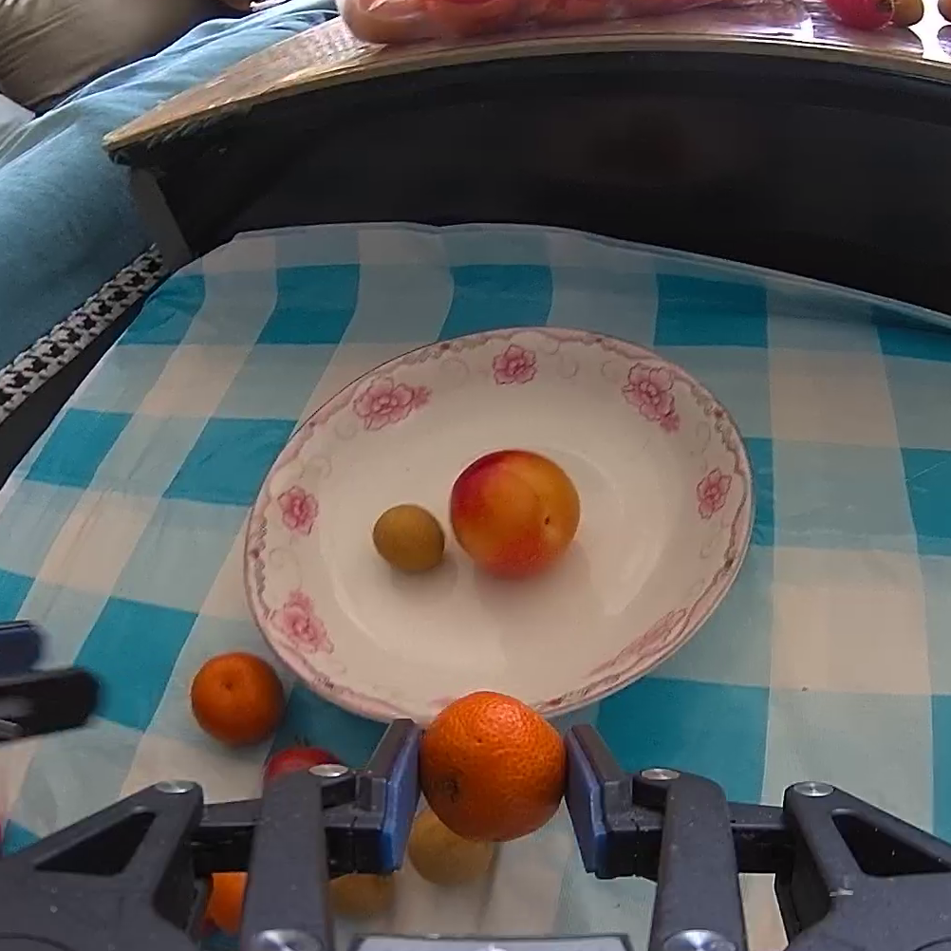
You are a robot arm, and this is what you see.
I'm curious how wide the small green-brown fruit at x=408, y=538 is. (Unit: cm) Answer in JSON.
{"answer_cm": 2.7}
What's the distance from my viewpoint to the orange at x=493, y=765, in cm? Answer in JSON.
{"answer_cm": 12.6}
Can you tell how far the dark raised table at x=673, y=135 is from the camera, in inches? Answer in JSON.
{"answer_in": 10.5}
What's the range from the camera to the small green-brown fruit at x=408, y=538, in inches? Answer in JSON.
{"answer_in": 10.1}
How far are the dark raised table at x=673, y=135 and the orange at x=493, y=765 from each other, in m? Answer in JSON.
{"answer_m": 0.284}
